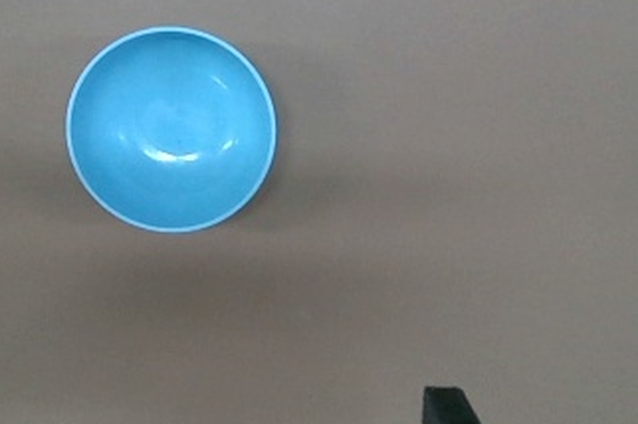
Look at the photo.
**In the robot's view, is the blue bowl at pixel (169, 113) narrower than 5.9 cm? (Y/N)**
N

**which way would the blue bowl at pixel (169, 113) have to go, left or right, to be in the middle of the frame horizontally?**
right

